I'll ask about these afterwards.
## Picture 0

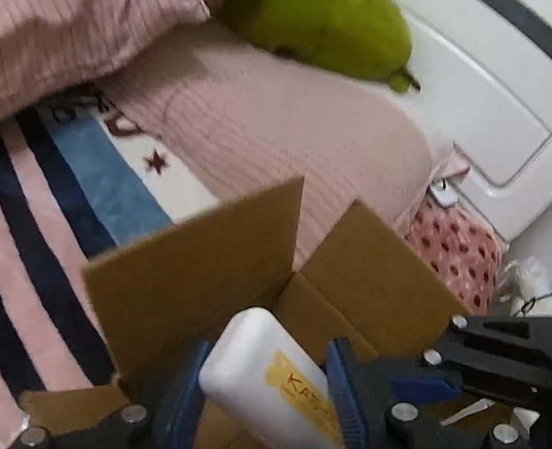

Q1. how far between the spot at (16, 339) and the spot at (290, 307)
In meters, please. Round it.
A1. 0.23 m

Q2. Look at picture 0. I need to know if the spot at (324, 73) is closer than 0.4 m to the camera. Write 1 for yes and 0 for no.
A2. 0

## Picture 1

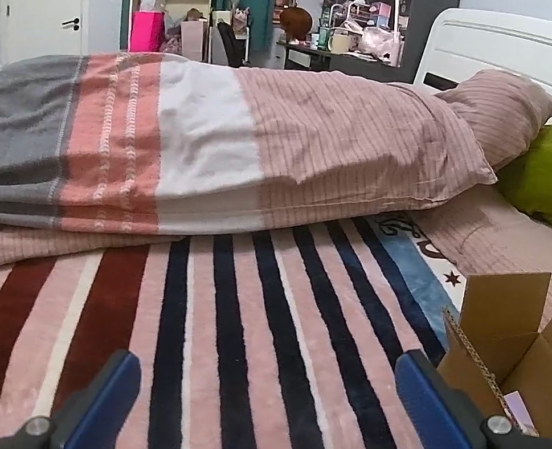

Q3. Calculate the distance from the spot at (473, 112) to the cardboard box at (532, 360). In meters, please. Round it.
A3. 0.48 m

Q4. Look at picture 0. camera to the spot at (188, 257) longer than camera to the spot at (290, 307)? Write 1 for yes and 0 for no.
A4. 0

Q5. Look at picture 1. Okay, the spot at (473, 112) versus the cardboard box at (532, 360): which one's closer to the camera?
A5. the cardboard box at (532, 360)

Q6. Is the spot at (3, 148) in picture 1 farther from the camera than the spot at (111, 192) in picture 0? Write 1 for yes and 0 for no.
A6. 1

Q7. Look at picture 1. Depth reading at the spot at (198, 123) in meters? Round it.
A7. 0.55 m

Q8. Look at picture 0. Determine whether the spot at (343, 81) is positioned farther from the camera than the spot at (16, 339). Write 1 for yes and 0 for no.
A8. 1

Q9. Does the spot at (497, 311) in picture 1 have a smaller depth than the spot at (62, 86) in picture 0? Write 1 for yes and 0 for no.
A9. 1

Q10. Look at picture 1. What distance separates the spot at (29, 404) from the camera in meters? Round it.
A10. 0.26 m

